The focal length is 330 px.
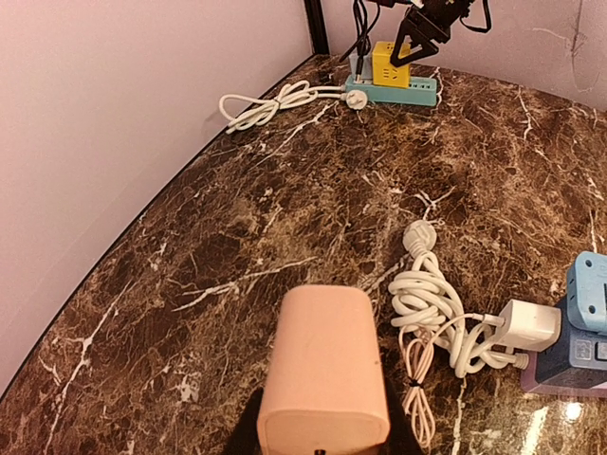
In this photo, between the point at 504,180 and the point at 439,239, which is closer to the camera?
the point at 439,239

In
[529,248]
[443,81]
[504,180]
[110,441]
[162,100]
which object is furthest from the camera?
[443,81]

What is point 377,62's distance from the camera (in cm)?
46.6

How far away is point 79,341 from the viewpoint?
1.089 ft

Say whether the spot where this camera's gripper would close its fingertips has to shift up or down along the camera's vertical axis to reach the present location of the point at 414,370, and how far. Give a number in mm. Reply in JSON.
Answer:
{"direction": "down", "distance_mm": 57}

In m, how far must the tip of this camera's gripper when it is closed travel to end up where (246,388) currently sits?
0.206

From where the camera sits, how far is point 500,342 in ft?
0.680

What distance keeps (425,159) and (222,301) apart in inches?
12.37

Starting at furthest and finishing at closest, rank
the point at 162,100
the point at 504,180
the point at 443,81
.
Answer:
the point at 443,81, the point at 162,100, the point at 504,180

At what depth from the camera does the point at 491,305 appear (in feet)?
0.880

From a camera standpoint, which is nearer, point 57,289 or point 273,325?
point 273,325

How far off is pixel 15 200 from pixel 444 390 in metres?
0.519

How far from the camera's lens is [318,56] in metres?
0.703

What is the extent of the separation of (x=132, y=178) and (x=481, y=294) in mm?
491

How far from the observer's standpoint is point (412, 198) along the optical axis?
371 mm

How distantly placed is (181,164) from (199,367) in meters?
0.359

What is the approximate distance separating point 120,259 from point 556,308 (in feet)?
1.602

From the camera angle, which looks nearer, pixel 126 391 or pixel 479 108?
pixel 126 391

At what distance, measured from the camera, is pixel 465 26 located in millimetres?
532

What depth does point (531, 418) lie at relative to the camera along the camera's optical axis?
193 mm

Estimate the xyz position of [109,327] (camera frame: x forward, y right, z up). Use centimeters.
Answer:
(33.9, -22.6, -12.0)

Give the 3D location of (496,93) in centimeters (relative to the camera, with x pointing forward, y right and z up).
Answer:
(48.5, 37.0, 24.9)

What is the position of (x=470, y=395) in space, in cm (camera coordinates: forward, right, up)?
(22.3, 14.8, -14.1)

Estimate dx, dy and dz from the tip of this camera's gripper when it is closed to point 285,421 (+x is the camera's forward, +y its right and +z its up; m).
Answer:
(-0.036, -0.004, 0.016)

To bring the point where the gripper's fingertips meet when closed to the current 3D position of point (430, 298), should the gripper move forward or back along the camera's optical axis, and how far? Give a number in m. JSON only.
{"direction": "forward", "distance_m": 0.154}

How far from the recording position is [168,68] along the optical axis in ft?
1.466

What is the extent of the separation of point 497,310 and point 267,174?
335 mm
